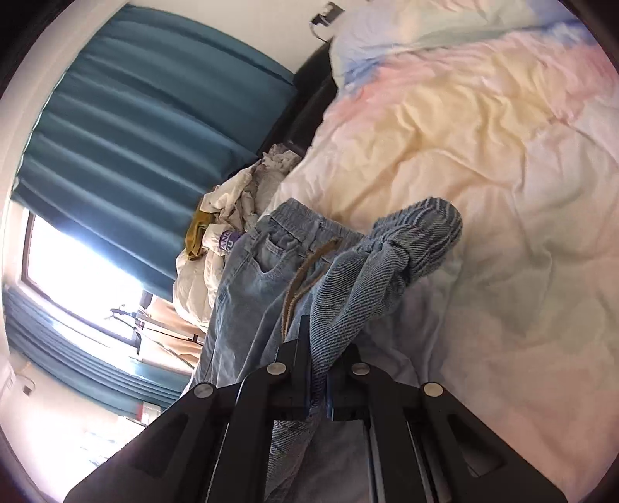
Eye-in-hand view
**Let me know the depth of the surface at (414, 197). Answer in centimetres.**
23.6 centimetres

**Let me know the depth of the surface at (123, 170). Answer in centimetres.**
100.4 centimetres

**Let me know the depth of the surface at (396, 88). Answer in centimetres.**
32.1 centimetres

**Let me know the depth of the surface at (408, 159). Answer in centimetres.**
25.4 centimetres

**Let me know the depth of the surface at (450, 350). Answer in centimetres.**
15.5 centimetres

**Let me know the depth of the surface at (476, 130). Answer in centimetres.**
18.4 centimetres

